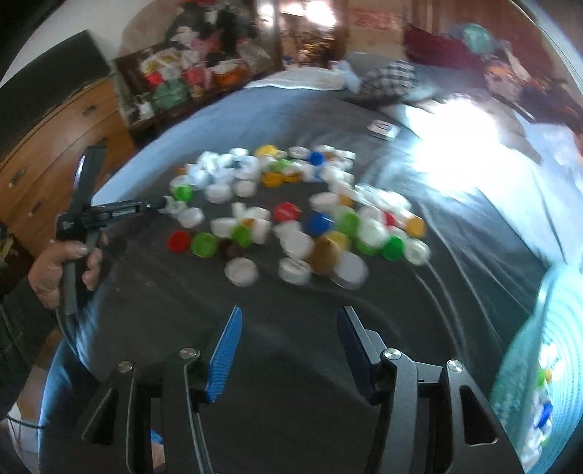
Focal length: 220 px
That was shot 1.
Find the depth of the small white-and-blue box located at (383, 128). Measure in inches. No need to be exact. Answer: 18 inches
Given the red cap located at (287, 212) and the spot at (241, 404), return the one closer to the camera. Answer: The spot at (241, 404)
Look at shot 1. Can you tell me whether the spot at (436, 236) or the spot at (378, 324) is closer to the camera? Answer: The spot at (378, 324)
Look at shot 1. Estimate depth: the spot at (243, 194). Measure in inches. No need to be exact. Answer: 13 inches
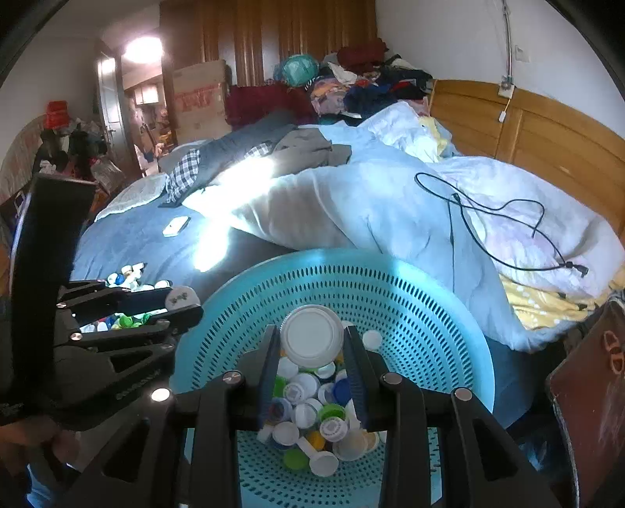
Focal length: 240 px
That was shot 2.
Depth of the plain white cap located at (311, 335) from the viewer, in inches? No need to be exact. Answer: 5 inches
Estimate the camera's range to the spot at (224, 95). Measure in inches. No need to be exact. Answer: 52 inches
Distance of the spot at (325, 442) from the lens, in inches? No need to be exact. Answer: 9 inches
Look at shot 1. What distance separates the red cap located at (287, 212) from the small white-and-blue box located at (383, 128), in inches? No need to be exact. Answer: 15 inches
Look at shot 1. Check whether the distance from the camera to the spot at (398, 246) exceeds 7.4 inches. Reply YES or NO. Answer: YES
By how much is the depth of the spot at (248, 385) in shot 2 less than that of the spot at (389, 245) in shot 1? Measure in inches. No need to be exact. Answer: 6 inches
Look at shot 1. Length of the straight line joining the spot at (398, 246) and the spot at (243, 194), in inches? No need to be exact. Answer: 9 inches
